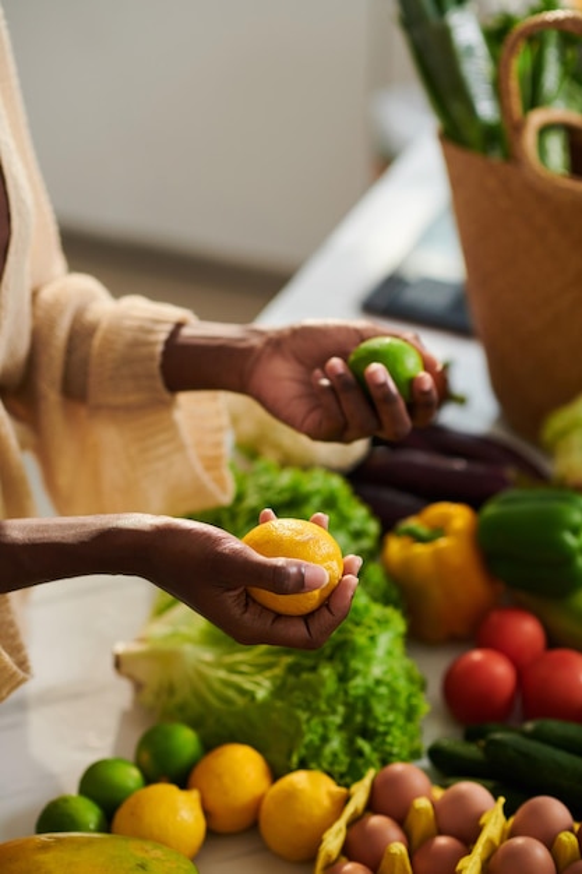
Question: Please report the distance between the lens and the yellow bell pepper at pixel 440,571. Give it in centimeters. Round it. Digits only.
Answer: 137

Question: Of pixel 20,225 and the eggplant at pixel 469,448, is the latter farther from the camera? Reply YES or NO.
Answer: YES

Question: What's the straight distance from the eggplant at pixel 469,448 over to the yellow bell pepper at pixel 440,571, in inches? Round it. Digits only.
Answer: 8

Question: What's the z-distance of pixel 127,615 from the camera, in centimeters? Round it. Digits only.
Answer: 142

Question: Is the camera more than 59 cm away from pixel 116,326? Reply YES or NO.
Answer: YES

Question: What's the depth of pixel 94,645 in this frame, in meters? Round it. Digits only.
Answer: 1.39

